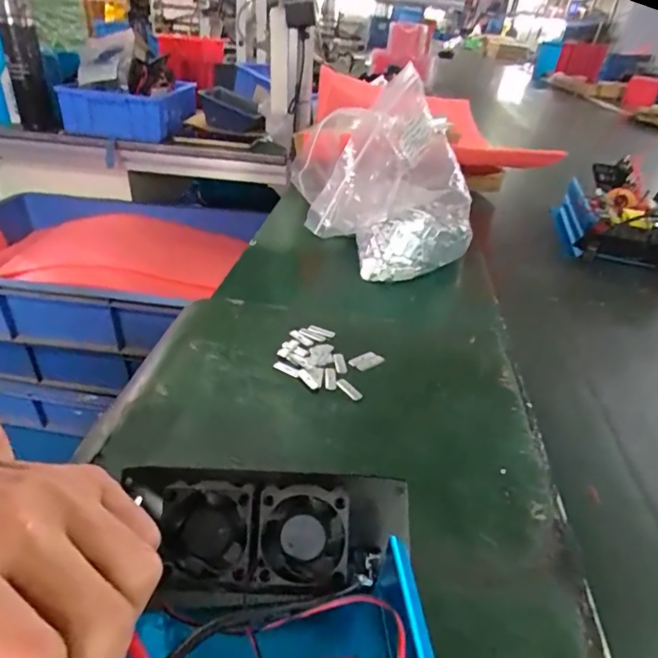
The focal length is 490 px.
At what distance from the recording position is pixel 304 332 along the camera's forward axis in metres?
0.43

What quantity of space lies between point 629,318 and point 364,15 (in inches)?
90.56

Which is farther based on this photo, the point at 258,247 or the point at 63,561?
the point at 258,247

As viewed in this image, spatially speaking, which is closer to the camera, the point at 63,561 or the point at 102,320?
the point at 63,561

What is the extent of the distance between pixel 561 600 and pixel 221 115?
3.449 feet

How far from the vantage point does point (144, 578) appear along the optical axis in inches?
6.25

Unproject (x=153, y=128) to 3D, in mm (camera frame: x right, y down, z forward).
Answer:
(-333, -380, 921)

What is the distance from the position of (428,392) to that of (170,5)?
8.571 feet

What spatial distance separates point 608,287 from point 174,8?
2433 mm

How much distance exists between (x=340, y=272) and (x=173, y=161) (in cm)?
59.0

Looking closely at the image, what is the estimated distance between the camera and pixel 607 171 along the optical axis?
80.6 centimetres

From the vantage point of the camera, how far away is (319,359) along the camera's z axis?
400 millimetres

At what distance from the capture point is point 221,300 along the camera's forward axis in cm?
47.1

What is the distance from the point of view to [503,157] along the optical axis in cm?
64.5

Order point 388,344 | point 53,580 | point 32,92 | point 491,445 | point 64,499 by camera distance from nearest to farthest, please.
point 53,580 → point 64,499 → point 491,445 → point 388,344 → point 32,92

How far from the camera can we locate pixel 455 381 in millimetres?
386

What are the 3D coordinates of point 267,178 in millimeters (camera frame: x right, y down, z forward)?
(-120, -296, 955)

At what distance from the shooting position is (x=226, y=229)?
1.03 meters

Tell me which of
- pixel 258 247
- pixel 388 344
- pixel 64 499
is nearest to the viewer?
pixel 64 499

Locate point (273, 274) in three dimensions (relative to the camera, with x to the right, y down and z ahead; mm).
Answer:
(-62, -60, 541)

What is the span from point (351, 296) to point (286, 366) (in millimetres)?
139

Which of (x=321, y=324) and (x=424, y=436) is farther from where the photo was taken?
(x=321, y=324)

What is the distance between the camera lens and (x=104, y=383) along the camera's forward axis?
0.87 m
